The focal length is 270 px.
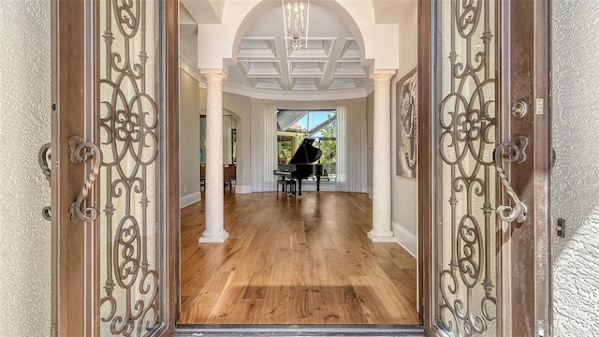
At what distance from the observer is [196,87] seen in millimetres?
6617

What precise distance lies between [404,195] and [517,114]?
2.43 metres

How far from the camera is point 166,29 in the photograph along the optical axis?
152 centimetres

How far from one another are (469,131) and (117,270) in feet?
5.87

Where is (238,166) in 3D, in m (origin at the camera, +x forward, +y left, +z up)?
(8.46, 1.89, 0.07)

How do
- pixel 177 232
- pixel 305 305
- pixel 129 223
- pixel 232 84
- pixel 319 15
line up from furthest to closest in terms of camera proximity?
pixel 232 84, pixel 319 15, pixel 305 305, pixel 177 232, pixel 129 223

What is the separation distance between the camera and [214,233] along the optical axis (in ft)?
11.4

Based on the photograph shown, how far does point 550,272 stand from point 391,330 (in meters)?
0.97

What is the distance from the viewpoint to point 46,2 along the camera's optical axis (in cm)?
108

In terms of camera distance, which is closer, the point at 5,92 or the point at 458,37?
the point at 5,92

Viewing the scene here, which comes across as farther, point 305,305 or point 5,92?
point 305,305

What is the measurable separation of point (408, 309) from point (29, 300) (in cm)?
199

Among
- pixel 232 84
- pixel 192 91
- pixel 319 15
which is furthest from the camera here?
pixel 232 84

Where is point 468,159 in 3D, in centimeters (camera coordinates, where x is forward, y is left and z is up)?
(138, -85, 4)

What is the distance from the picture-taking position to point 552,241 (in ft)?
3.48

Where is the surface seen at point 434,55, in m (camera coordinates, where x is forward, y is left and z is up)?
(1.52, -0.75, 0.62)

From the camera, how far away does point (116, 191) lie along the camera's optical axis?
126cm

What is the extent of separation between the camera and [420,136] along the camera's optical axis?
1580mm

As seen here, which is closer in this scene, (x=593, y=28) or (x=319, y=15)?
(x=593, y=28)

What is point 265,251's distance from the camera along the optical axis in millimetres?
3094

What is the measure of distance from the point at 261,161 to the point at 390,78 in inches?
223

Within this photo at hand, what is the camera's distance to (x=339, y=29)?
4.44m

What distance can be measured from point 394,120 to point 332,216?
2.16m
